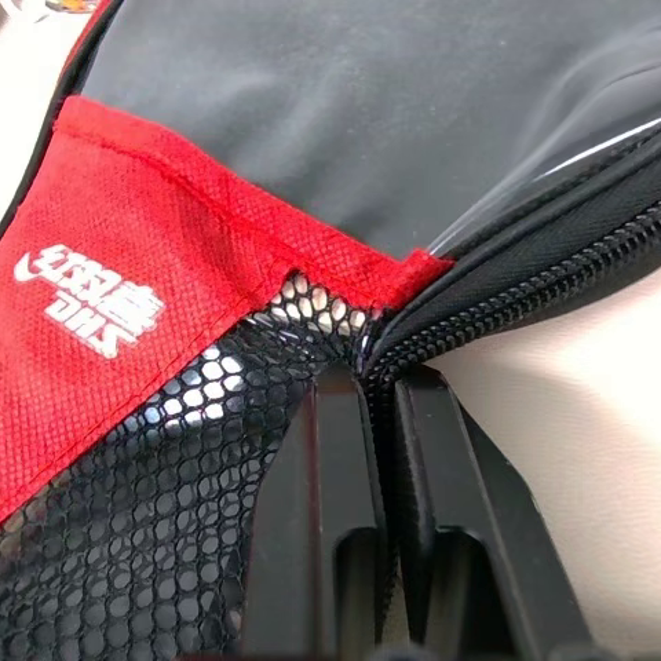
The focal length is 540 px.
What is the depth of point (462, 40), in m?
0.119
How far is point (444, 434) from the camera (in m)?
0.069
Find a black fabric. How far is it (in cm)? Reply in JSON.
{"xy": [121, 563], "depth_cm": 9.3}
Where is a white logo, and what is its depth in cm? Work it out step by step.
Position in the image: (106, 310)
Endpoints: (64, 326), (104, 267)
Size in the image = √((104 − 64)² + (326 − 267)²) = 71 px
True size ≈ 1.5 cm
Depth = focal length × true size / size in the image = 540 × 1.5 / 71 = 11.4 cm
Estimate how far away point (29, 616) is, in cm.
9.1
